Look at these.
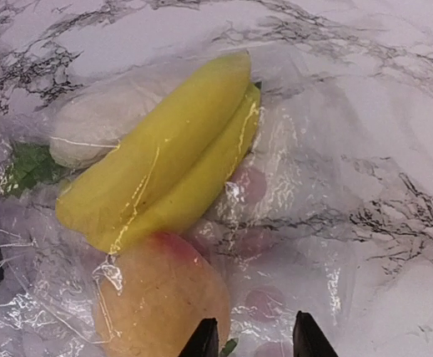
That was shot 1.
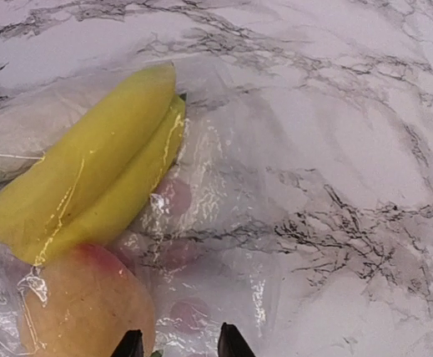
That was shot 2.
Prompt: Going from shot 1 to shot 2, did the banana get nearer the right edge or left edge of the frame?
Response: left edge

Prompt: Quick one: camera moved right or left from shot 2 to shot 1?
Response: left

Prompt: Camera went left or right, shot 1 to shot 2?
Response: right

